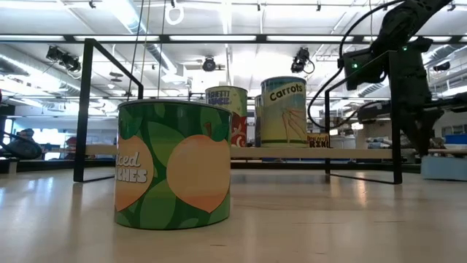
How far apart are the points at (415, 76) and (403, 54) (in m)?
0.048
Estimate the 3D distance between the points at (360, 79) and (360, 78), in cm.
0.2
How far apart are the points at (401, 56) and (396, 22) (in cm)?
6.2
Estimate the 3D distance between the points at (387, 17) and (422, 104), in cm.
17.6
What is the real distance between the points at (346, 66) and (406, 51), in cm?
9.9
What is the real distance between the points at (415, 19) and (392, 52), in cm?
6.4
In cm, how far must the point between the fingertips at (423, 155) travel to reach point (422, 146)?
1.8
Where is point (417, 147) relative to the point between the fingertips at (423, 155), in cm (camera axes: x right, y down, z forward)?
-1.1, -1.5, 0.0
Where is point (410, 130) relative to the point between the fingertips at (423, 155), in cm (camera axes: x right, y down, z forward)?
-2.2, -4.3, 0.0
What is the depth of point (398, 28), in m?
0.431
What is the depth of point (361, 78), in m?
0.469
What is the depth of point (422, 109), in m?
0.413
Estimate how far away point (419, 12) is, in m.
0.427
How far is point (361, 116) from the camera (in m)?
0.438
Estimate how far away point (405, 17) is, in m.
0.425
